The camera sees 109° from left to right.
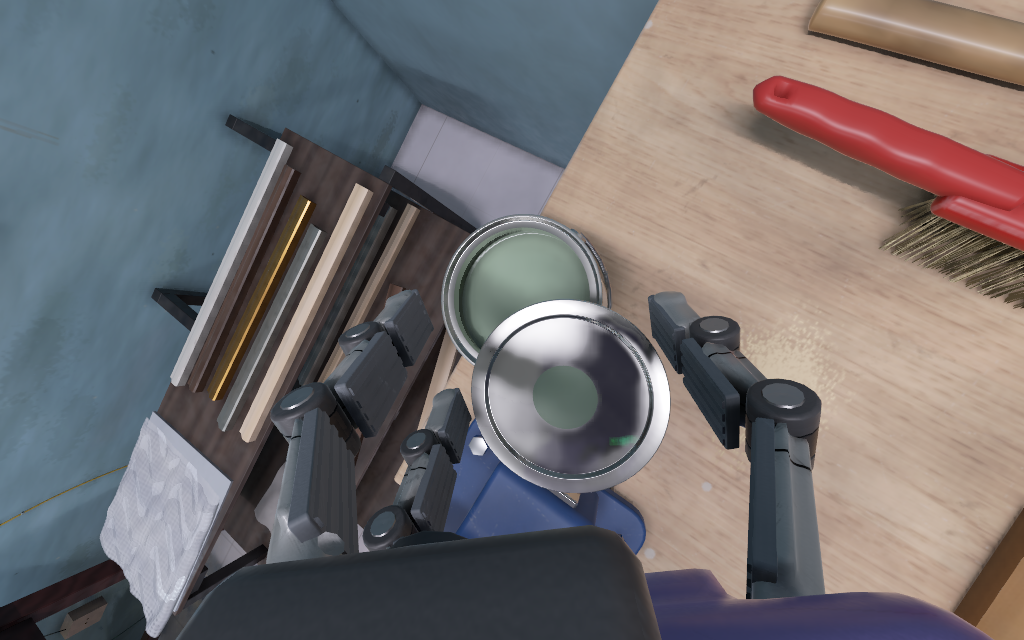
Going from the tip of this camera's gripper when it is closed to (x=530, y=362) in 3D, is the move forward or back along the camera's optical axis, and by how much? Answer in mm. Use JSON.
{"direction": "forward", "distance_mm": 24}

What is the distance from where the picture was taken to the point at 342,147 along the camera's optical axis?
1.203 metres

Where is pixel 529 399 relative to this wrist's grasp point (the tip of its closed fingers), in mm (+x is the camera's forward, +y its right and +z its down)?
(26, -5, 24)

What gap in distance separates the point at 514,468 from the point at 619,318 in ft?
0.295

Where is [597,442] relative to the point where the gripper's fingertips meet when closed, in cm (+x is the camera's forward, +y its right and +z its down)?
(2.0, 2.6, 4.3)

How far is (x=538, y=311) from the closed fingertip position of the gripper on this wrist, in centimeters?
2.7

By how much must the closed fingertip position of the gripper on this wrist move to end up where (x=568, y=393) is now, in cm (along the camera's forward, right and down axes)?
(2.0, 1.3, 2.0)

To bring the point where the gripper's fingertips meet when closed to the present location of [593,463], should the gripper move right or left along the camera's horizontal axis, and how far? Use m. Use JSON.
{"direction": "right", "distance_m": 0.025}

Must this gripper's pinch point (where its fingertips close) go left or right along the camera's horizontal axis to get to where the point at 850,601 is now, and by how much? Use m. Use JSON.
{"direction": "right", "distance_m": 0.017}

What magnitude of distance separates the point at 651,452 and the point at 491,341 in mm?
89

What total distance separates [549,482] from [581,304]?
0.088 m

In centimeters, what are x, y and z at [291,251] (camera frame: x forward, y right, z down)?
(78.9, -47.5, -14.7)

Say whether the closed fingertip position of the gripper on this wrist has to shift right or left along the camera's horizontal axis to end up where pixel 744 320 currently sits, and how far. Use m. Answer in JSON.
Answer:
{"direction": "right", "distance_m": 0.167}

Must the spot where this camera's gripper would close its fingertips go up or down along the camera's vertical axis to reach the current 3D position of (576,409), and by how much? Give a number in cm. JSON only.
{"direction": "down", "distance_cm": 2.7}

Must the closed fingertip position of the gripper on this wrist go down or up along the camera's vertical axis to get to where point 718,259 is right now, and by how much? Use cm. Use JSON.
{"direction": "up", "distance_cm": 6.3}

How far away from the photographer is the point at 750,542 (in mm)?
66

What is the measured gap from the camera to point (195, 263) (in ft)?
3.305

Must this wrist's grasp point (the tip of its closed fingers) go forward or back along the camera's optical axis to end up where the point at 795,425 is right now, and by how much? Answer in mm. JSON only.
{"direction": "back", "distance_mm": 69}

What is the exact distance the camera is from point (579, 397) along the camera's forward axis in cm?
17.2

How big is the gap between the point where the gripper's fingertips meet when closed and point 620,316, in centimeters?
3.9
